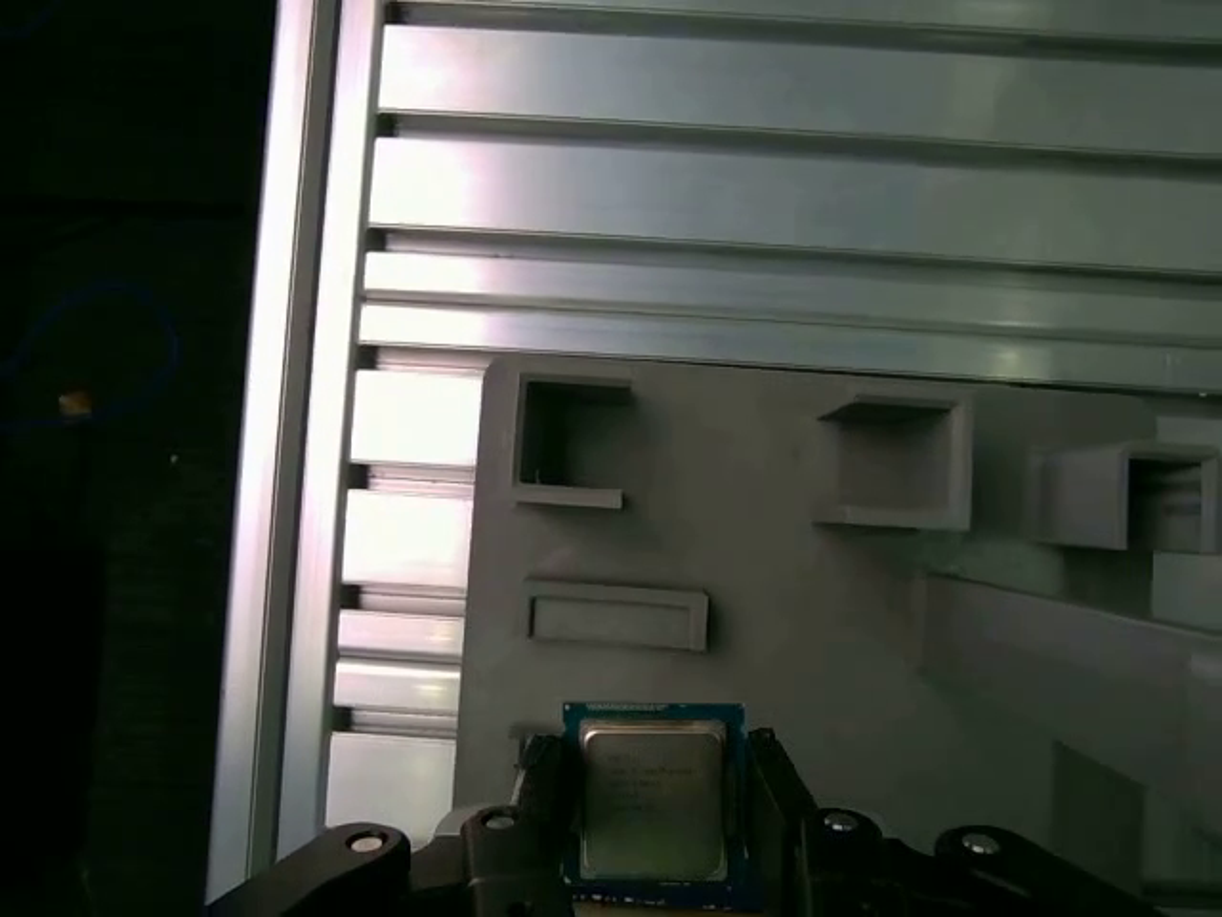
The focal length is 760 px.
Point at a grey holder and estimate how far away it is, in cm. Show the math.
Pixel: (1121, 495)
Edge pixels: (1123, 444), (1123, 549)
Size in pixels = 549 - 444 = 105 px
True size ≈ 2.8 cm
Depth = focal length * true size / size in pixels = 760 * 2.8 / 105 = 20.3 cm
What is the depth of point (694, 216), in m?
0.255
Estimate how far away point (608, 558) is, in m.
0.242
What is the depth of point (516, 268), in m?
0.256
